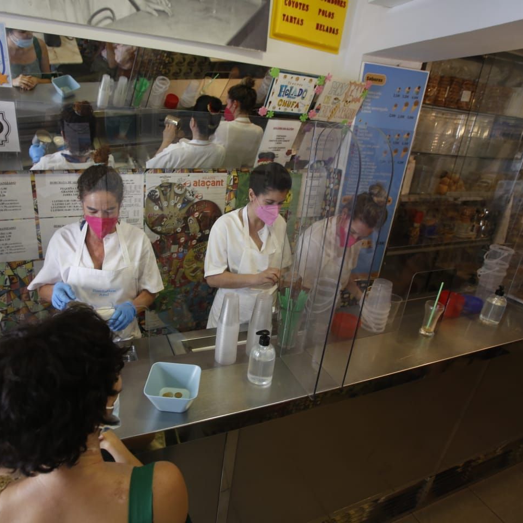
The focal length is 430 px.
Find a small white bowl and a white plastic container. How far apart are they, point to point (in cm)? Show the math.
Small white bowl: at (172, 382), depth ≈ 128.8 cm
White plastic container: at (228, 330), depth ≈ 134.7 cm
Difference across the image ≈ 22.2 cm
Depth difference = 134.7 − 128.8 = 5.9 cm
Total distance = √(difference across the image² + depth difference²) = √(22.2² + 5.9²) = 23.0 cm
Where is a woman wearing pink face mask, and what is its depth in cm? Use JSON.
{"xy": [101, 257], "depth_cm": 167.3}
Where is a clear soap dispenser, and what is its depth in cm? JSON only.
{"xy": [262, 360], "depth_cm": 128.7}
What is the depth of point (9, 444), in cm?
83.2
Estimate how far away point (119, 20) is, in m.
1.560
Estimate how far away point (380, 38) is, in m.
1.985
